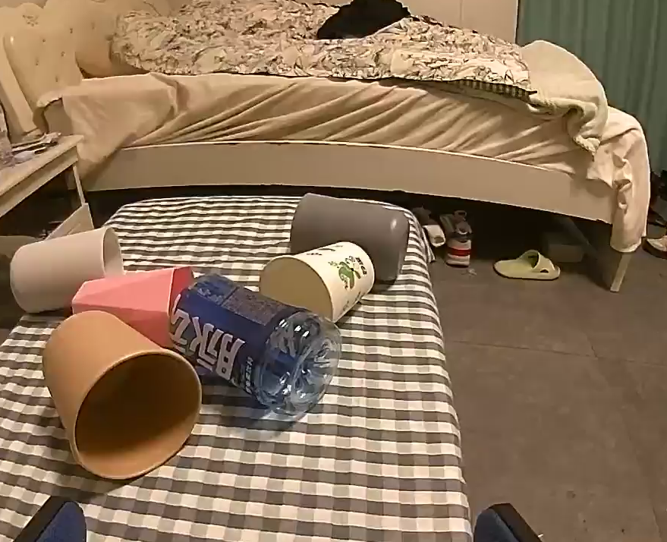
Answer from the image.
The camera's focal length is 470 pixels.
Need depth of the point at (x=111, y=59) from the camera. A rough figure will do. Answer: 149 centimetres
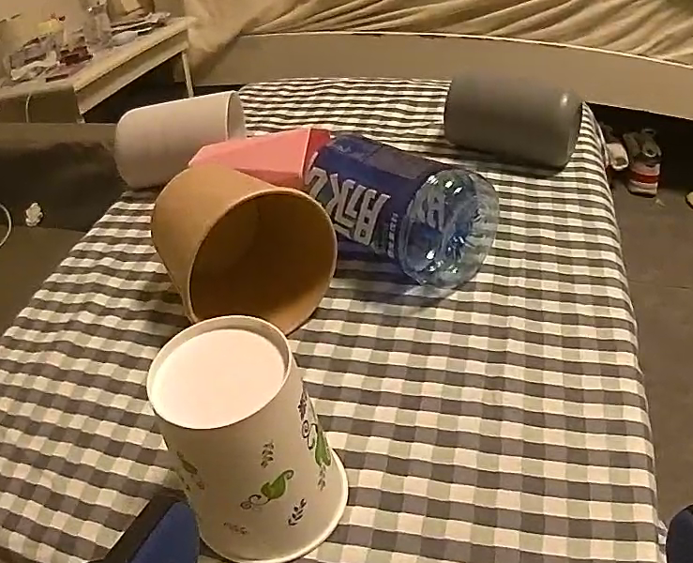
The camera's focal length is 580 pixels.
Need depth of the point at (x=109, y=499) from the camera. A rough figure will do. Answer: 24 centimetres
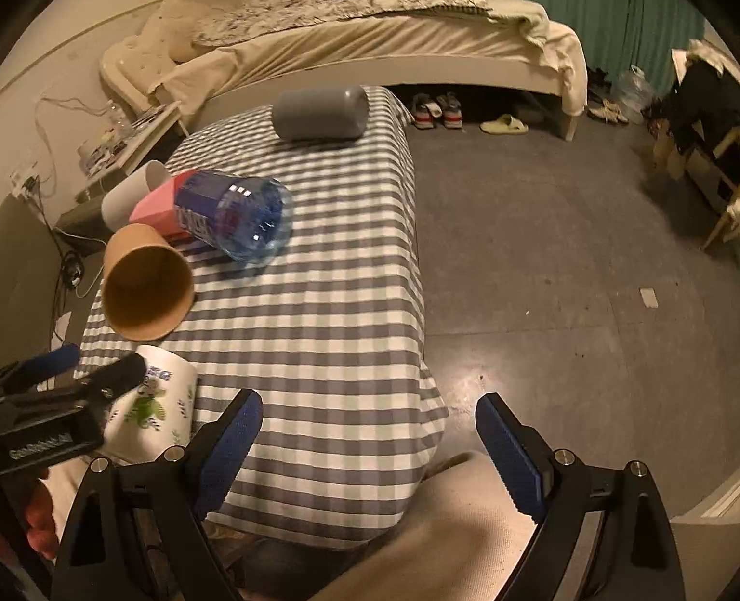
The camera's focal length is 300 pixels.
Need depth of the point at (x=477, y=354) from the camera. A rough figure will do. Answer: 68 centimetres
